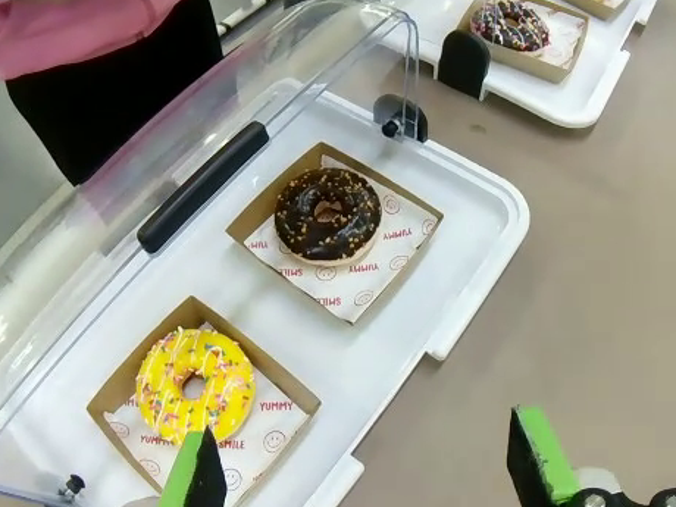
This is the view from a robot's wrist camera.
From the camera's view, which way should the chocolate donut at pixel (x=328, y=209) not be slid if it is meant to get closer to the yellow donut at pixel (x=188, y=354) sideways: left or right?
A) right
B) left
A)
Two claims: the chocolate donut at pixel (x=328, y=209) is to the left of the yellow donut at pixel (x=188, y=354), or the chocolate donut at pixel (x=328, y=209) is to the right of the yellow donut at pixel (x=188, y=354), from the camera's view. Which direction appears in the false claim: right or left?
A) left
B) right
A)
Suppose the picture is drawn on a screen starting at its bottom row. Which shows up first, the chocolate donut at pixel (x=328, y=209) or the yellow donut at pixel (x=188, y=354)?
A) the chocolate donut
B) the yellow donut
B)
